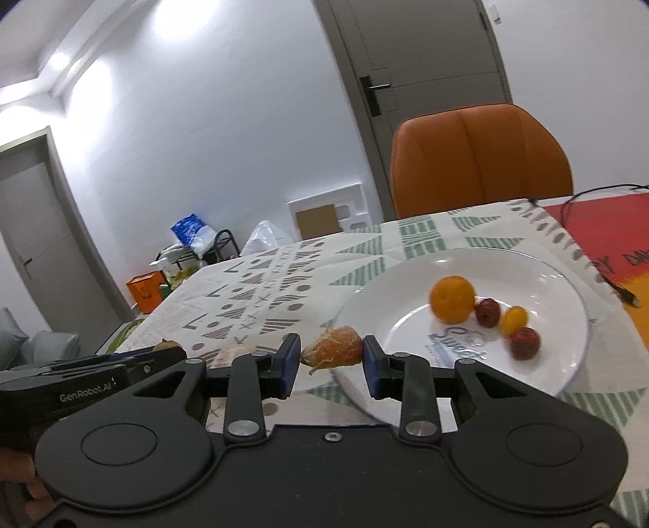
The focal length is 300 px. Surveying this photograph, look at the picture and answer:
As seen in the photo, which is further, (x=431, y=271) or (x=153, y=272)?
(x=153, y=272)

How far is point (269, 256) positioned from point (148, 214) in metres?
2.064

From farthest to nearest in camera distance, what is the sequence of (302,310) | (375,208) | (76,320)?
1. (76,320)
2. (375,208)
3. (302,310)

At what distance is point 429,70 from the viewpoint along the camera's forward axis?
129.9 centimetres

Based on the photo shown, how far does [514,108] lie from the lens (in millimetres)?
612

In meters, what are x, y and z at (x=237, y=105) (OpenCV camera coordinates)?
(-0.578, -0.983, 1.575)

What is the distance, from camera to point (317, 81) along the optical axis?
1440 millimetres

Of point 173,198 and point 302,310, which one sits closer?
point 302,310

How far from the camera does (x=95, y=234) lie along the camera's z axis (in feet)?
7.055

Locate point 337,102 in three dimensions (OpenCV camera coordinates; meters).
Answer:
(0.023, -0.913, 1.485)

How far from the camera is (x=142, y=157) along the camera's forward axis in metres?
1.835

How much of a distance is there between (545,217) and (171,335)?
0.570 meters

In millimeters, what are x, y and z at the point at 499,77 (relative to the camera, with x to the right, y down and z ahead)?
(907, -1041, 1219)

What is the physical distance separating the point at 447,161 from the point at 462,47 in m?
1.131

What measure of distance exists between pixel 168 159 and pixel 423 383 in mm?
2248

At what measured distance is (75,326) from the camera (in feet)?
6.236

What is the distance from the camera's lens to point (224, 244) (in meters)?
1.949

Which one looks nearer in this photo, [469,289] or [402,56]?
[469,289]

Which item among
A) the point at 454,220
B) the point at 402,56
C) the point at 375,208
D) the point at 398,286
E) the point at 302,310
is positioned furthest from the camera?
the point at 375,208

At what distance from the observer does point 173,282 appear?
2.090m

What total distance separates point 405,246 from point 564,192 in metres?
0.521

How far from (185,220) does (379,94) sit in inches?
57.94

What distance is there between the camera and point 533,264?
0.770 feet
